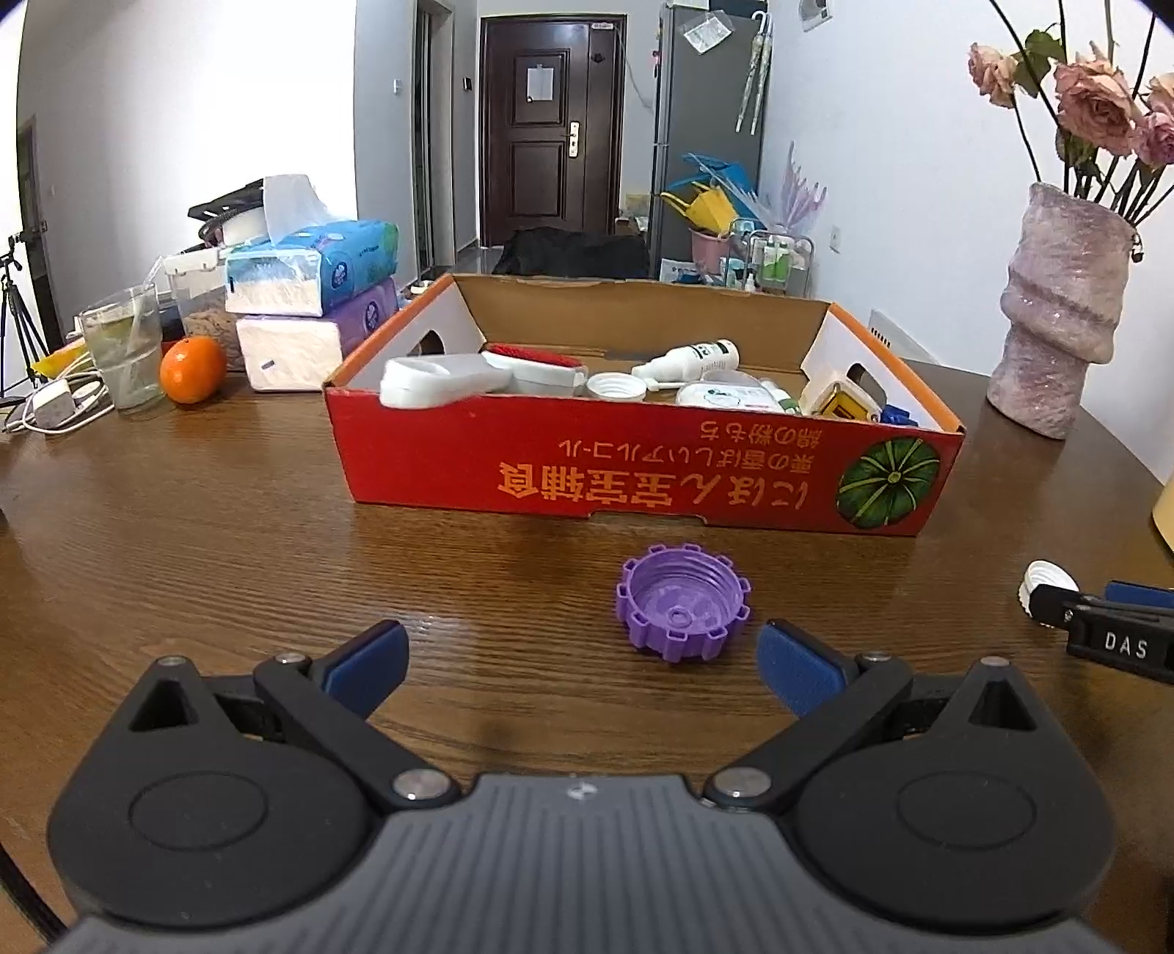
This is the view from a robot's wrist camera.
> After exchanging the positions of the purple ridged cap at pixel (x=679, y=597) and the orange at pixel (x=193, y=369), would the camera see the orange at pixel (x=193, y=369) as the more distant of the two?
no
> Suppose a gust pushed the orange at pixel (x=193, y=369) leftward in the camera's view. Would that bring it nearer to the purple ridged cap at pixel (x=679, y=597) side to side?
no
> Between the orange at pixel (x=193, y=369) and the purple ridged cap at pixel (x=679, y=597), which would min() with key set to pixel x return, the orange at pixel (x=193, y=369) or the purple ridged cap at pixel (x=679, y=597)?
the orange
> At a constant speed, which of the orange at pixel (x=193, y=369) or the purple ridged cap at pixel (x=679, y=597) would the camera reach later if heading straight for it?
the orange
